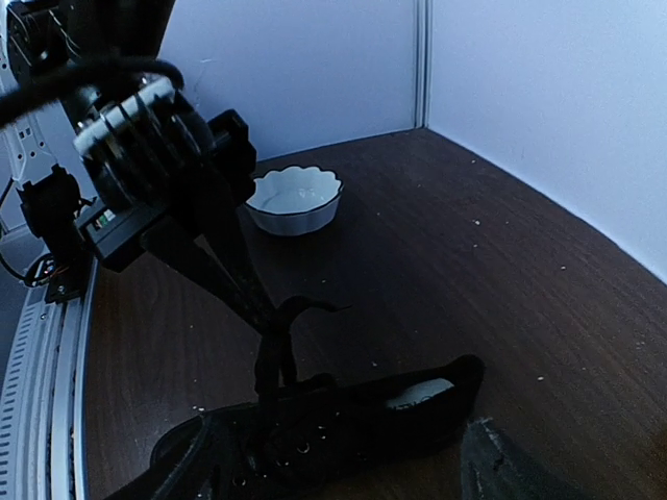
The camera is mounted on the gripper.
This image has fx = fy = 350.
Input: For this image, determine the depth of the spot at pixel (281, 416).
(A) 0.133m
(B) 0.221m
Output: (B) 0.221m
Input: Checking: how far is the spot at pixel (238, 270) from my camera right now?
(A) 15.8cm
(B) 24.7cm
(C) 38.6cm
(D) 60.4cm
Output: (A) 15.8cm
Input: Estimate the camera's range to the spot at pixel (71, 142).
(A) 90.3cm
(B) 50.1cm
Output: (B) 50.1cm
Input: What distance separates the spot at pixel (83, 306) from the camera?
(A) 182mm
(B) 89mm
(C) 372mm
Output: (C) 372mm
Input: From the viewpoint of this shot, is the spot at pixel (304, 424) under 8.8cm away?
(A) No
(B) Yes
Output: (A) No
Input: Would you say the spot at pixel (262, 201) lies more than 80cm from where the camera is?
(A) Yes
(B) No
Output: (B) No
